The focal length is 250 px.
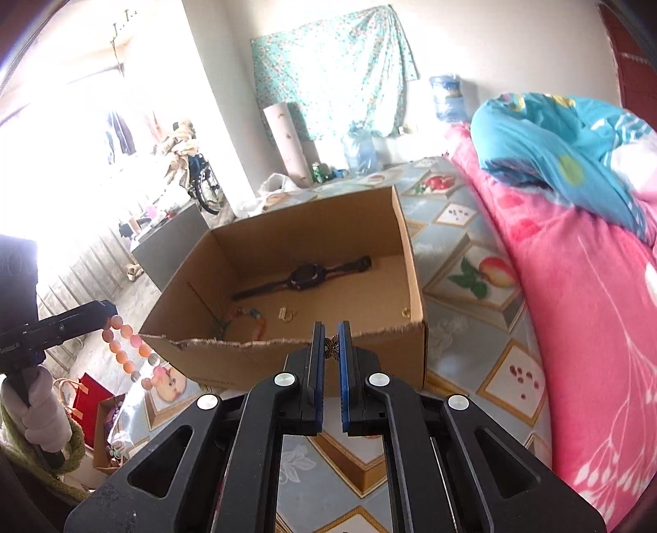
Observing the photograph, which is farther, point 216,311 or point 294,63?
point 294,63

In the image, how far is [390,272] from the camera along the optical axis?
1.233 feet

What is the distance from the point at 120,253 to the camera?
1.877 meters

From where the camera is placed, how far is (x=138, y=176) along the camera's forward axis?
6.521ft

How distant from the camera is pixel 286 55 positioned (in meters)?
1.532

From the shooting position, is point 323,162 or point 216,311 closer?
point 216,311

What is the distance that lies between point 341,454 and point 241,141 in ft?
6.761

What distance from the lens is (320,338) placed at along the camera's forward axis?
4.35 inches

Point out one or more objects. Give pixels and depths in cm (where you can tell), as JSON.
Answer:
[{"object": "black watch", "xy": [306, 277], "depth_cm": 40.1}, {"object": "open cardboard box", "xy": [288, 230], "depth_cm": 39.4}, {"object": "red bag", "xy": [93, 394]}, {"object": "small brown butterfly charm", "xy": [331, 347]}]

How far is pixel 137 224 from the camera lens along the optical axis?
134.5 centimetres

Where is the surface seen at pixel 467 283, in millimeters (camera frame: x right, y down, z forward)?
(170, 17, 295)

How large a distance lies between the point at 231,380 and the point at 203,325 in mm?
137

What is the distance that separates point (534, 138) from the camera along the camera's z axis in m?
0.285

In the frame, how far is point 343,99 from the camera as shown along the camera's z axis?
1.755 metres

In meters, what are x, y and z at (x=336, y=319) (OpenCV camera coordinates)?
(0.001, 0.067, 0.337)

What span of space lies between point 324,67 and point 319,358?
7.392 ft

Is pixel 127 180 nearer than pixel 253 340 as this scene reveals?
No

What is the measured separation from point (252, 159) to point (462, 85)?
1841mm
